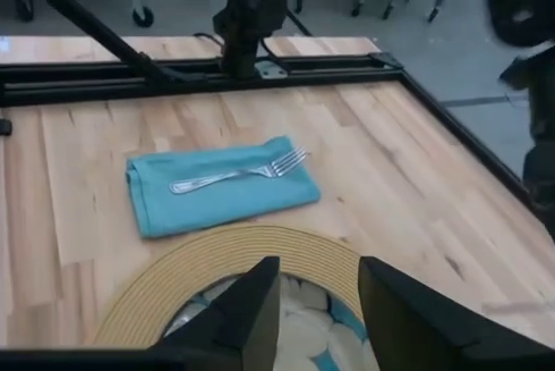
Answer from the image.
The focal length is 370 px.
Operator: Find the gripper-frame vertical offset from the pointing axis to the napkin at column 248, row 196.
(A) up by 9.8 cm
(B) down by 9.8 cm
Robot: B
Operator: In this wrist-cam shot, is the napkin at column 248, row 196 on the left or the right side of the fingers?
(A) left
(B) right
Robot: A
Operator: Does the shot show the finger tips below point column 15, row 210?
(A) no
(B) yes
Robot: B
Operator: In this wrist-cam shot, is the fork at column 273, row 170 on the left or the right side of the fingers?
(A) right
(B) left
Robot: B
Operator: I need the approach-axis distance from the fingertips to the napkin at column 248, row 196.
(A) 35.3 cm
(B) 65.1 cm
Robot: A
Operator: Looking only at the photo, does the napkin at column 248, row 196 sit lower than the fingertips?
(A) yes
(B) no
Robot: B
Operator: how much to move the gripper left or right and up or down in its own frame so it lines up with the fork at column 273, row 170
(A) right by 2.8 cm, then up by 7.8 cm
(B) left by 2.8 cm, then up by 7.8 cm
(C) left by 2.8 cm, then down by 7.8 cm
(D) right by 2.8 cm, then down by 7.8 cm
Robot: C
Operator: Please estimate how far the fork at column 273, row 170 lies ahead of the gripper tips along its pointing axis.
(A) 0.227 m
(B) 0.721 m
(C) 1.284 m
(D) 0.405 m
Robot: D
